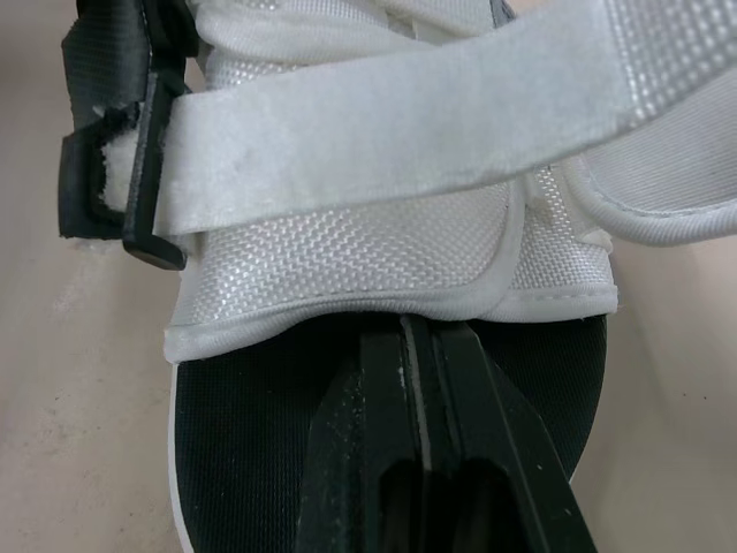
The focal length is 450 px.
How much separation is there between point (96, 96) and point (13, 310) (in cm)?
7.5

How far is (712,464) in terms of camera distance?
102 mm

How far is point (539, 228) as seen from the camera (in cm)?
10.6

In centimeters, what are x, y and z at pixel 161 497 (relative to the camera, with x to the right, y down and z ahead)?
(-4.4, 4.6, 9.3)

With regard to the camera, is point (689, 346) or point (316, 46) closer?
point (316, 46)

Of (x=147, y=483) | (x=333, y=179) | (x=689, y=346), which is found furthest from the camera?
(x=689, y=346)

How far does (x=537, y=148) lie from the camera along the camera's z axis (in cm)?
6.1

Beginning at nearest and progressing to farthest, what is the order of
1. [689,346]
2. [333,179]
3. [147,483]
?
[333,179], [147,483], [689,346]

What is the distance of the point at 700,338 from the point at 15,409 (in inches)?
6.74

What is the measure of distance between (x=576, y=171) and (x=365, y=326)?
0.212ft

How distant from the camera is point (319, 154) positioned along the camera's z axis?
0.07 m

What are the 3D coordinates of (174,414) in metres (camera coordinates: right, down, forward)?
(-0.042, 0.029, 0.097)

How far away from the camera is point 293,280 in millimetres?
76

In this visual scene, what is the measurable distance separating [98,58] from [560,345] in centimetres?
10.9

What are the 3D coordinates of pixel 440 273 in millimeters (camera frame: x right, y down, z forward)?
(12, -1, 79)

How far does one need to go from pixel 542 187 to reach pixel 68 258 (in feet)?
0.42

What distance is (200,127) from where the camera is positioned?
0.233 ft

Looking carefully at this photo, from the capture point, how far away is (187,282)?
0.293ft

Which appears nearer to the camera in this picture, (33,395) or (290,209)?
(290,209)

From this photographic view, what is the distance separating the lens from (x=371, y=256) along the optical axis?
0.07 meters

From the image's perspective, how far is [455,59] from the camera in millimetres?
65

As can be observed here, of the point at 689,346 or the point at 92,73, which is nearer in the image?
the point at 92,73
